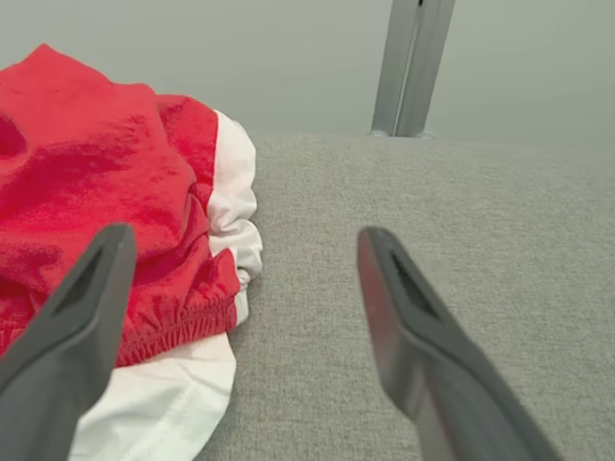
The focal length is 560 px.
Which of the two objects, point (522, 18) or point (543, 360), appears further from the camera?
point (522, 18)

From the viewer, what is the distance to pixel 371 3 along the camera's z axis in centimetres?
68.8

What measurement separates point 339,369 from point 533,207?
0.649 feet

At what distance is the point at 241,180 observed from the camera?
310 mm

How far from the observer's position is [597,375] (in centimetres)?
25.9

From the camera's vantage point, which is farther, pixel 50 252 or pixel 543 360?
pixel 543 360

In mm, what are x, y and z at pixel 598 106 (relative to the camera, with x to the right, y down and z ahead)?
(378, -163, 780)

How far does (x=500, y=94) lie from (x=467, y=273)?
1.729 ft

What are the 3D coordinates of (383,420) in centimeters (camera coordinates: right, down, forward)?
(2.9, 7.5, 22.7)

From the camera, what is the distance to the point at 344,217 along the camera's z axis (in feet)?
1.115

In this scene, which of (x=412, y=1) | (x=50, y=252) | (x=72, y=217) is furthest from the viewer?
(x=412, y=1)

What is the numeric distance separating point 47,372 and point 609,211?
384mm

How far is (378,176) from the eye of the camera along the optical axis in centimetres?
39.5

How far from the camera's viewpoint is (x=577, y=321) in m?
0.286

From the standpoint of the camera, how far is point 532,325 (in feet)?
0.917

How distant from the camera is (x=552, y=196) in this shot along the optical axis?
0.390 metres

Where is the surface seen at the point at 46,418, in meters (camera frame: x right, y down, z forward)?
(-0.033, 0.024, 0.067)

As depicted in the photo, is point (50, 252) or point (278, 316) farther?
point (278, 316)

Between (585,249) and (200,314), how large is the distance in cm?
23.2

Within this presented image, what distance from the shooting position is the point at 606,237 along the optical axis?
1.145ft

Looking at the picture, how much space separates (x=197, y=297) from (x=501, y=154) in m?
0.316

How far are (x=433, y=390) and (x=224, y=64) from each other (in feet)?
2.270

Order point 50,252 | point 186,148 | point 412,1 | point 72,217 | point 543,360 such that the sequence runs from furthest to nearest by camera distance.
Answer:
point 412,1, point 186,148, point 543,360, point 72,217, point 50,252
